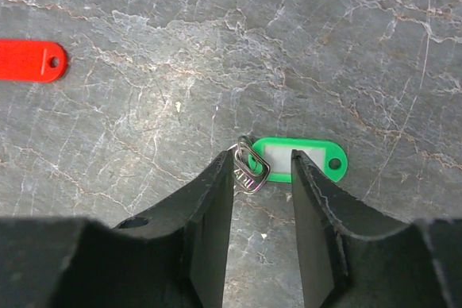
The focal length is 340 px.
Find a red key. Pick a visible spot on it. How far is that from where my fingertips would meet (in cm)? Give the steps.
Where the fingertips would meet: at (262, 157), depth: about 15.0 cm
Red key: at (25, 61), depth: about 18.1 cm
Forward = object depth - fingertip depth = 18.1 - 15.0 = 3.1 cm
Right of the fingertips: about -12.6 cm
Down from the fingertips: about -4.7 cm
Distance = sqrt(forward^2 + right^2 + down^2) = sqrt(3.1^2 + (-12.6)^2 + (-4.7)^2) = 13.8 cm
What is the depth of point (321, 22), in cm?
16.9
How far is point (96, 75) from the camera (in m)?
0.181
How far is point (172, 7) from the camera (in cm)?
17.6
